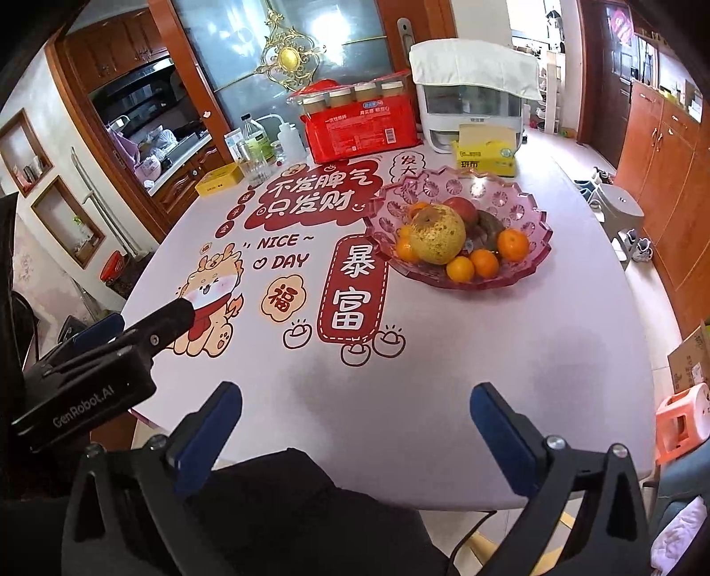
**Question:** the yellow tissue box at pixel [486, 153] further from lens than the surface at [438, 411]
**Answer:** yes

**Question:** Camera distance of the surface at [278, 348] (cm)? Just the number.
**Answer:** 37.7

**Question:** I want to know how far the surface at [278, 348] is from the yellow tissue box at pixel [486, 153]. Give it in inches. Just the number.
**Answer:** 21.7

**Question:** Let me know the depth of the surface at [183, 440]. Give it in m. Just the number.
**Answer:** 0.071

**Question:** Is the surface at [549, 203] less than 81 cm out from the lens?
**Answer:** yes

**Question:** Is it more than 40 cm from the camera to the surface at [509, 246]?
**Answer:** no

